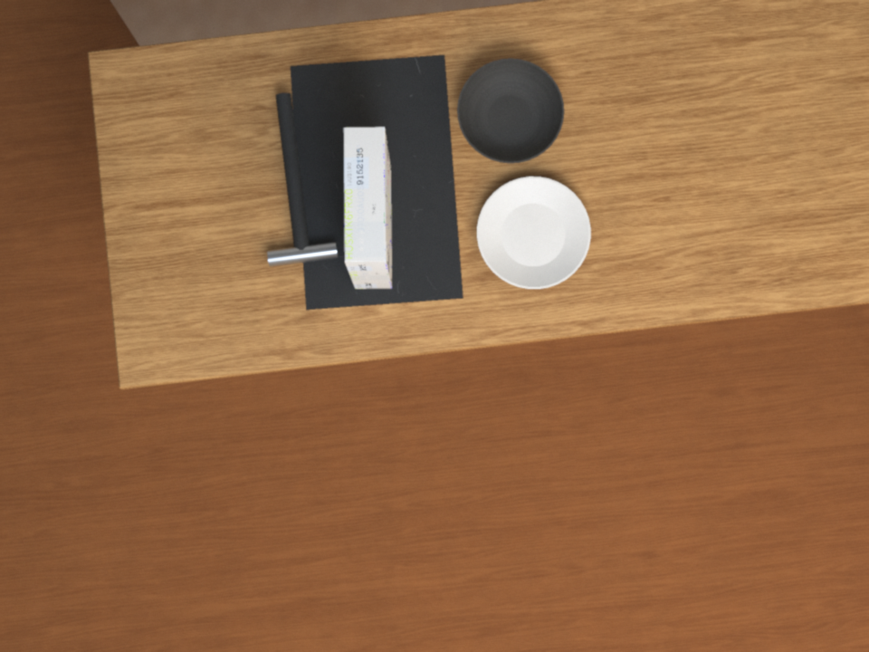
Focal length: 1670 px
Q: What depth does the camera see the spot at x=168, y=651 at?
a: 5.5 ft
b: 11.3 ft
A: b: 11.3 ft
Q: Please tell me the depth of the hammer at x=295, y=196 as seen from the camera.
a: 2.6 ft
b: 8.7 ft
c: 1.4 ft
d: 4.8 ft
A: b: 8.7 ft
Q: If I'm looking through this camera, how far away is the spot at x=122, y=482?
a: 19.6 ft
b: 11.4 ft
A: b: 11.4 ft
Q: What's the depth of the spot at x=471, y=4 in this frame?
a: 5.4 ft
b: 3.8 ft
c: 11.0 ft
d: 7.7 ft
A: c: 11.0 ft
